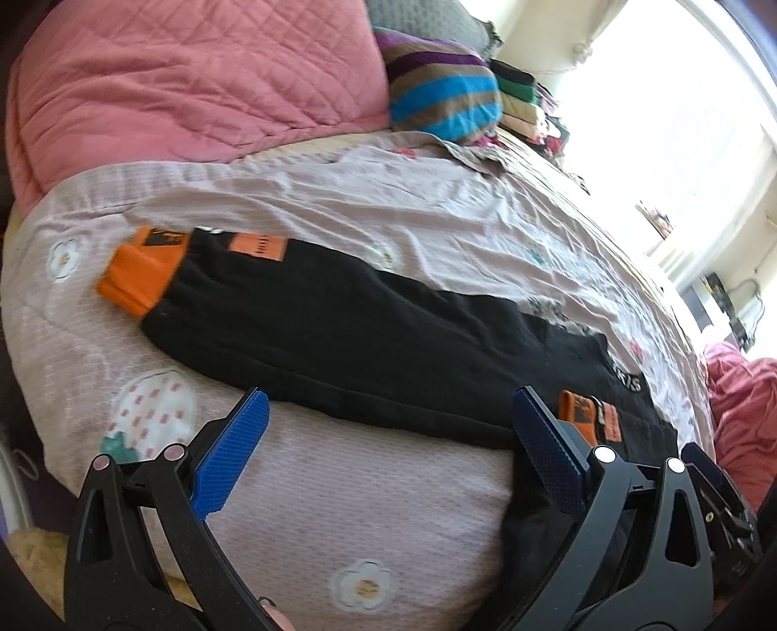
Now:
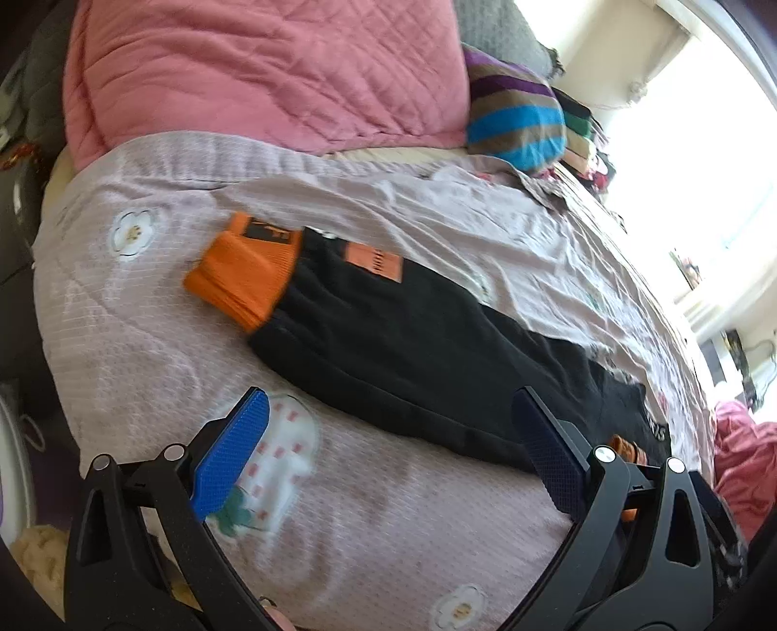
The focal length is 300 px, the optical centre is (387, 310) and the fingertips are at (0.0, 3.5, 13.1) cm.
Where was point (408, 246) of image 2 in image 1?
[298, 228]
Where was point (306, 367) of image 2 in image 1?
[183, 343]
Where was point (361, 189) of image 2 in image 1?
[255, 184]
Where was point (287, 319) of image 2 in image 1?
[168, 305]
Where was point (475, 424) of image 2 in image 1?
[357, 387]
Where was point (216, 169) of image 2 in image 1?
[126, 194]
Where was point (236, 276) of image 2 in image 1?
[131, 278]
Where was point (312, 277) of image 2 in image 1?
[195, 268]
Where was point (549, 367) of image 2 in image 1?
[464, 324]
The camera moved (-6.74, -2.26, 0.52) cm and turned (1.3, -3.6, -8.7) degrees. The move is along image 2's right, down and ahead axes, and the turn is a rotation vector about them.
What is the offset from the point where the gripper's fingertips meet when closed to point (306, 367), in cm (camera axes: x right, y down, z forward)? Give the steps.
In image 1: (183, 343)
Lens distortion: too large to triangulate
Depth by eye ≈ 13.9 cm
Right of the camera ≈ -3.9 cm
Down from the camera ≈ 2.7 cm
From the fingertips = (right, down, depth) - fingertips = (-3.9, 2.7, 13.9) - (0.0, 3.5, 13.1) = (-3.9, -0.8, 0.8) cm
Would closing now pinch that exact spot? maybe
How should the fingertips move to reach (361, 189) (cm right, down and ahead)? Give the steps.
In image 1: (255, 184)
Lens distortion: too large to triangulate
Depth by eye ≈ 25.4 cm
Right of the camera ≈ -2.4 cm
Down from the camera ≈ -10.8 cm
From the fingertips = (right, down, depth) - fingertips = (-2.4, -10.8, 25.4) - (0.0, 3.5, 13.1) = (-2.4, -14.3, 12.3) cm
Would closing now pinch that exact spot? no
